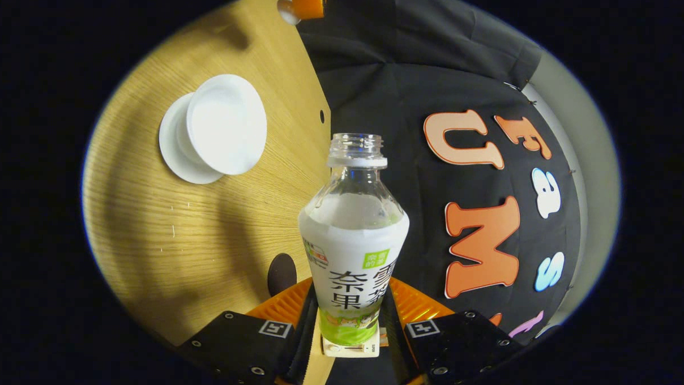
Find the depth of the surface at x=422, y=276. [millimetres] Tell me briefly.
Maybe 452 mm.
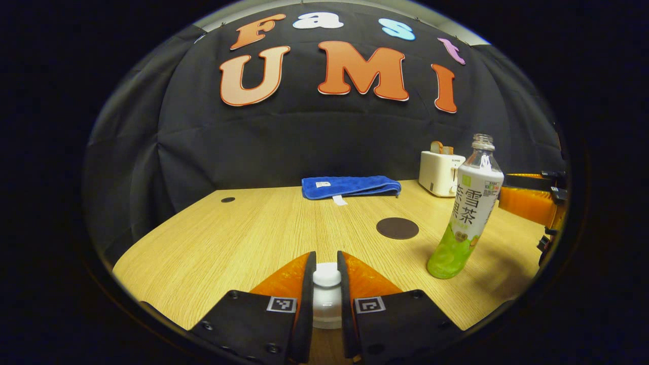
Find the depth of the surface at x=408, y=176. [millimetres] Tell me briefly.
Maybe 639 mm.
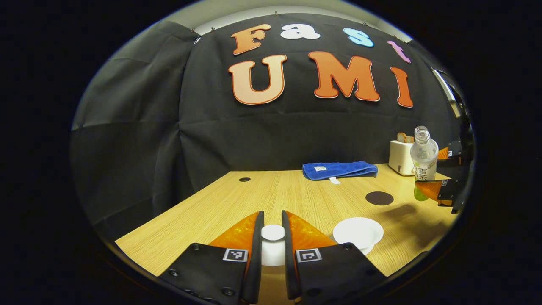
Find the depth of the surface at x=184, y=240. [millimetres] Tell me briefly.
Maybe 195 mm.
